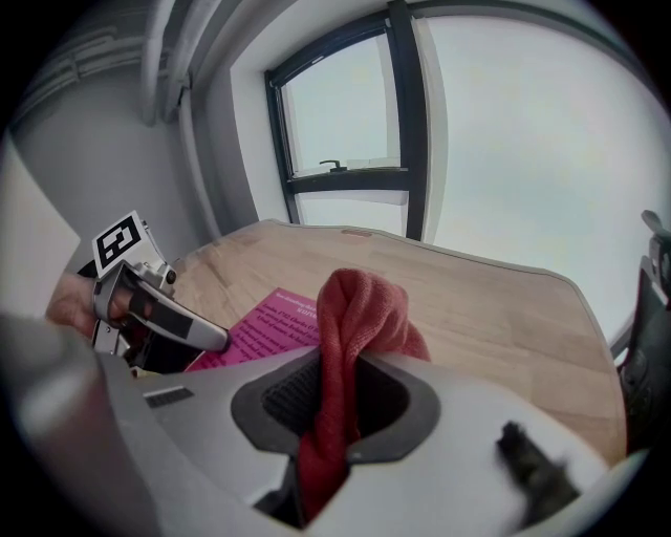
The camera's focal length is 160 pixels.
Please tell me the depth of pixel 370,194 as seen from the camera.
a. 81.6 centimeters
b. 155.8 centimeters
a.
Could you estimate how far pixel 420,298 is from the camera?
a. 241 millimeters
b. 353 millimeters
a.
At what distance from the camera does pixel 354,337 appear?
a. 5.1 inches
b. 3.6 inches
b.
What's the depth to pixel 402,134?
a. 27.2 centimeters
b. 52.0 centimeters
b.
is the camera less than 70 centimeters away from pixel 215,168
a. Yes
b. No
b.
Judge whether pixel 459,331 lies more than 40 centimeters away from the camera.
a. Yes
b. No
b.
